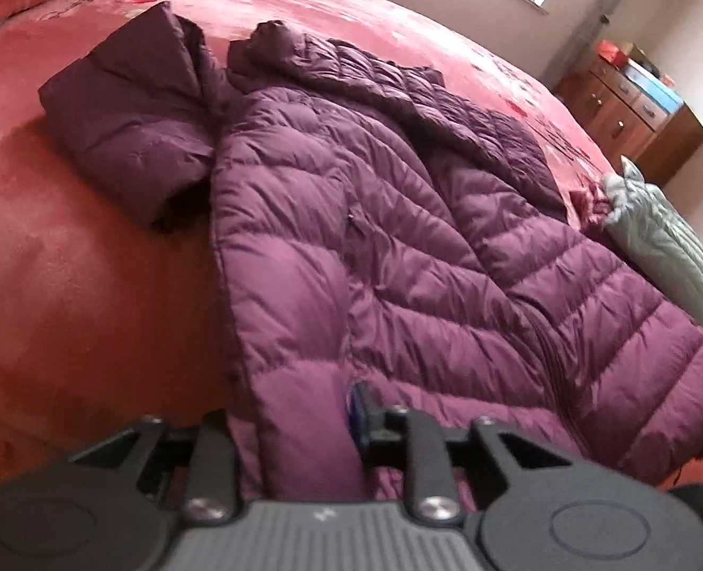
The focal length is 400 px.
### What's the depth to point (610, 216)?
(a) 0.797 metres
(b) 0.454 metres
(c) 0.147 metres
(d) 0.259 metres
(b) 0.454 metres

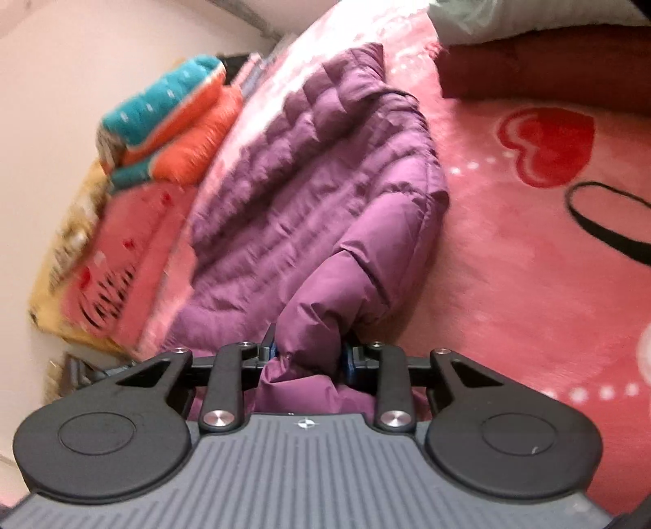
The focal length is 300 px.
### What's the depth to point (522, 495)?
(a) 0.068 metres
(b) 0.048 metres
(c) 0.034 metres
(c) 0.034 metres

